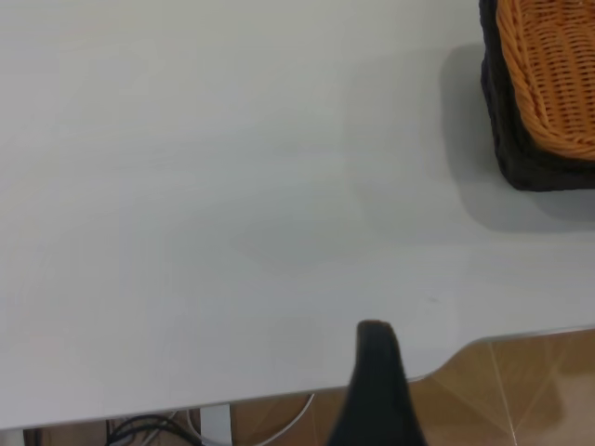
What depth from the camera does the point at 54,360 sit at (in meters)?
0.463

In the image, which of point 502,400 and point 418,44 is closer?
point 418,44

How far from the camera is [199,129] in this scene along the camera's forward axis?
546 mm

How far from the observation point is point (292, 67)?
57.3 cm

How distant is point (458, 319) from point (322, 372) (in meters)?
0.121

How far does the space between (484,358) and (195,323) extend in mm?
991

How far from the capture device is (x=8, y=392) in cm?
45.4

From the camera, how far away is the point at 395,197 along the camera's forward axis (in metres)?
0.516

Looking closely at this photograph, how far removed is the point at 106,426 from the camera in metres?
1.234

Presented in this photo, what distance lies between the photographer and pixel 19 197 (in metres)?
0.520

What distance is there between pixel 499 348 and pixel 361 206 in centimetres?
93.7

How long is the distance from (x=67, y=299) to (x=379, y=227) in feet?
0.899

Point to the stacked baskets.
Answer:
(545, 83)

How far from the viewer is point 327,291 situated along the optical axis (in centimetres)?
48.3

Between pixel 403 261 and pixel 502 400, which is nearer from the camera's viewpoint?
pixel 403 261

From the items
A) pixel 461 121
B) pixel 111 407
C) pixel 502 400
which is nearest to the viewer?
pixel 111 407

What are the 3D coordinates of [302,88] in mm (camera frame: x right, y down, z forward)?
(-1, -140, 563)

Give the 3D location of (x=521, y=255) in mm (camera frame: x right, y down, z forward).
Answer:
(186, 23, 492)
